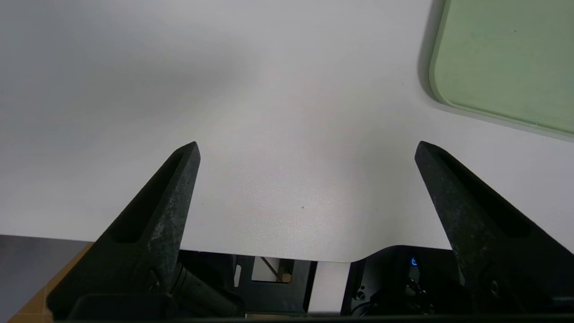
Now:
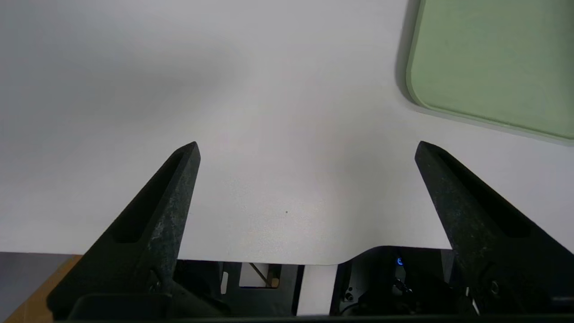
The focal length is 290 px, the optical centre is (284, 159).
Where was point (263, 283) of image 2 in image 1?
[274, 278]
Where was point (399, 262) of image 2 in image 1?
[413, 262]
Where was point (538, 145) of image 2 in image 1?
[568, 148]
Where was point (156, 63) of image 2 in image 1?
[177, 55]
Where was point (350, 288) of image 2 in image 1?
[362, 286]
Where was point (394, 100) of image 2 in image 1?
[416, 97]
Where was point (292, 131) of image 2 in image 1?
[310, 126]
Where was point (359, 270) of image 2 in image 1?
[372, 269]
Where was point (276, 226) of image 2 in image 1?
[291, 222]
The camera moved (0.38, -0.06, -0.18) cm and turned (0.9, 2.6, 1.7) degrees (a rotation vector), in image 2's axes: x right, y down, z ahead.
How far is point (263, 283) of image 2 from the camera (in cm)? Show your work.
Match in image 1: (274, 278)
Lens distortion: small
With the camera's turn undone = (274, 278) rotated by (-0.9, -2.6, -1.7) degrees = (264, 284)
Parallax in x = 264 − 263 = 1 px, too small to triangulate
Depth by eye ≈ 40.5 cm
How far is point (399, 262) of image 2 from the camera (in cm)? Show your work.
Match in image 1: (413, 262)
Lens distortion: small
With the camera's turn undone = (413, 262) rotated by (-0.9, -2.6, -1.7) degrees = (401, 261)
Parallax in x = 401 − 399 = 2 px, too small to triangulate
Depth by eye ≈ 44.8 cm
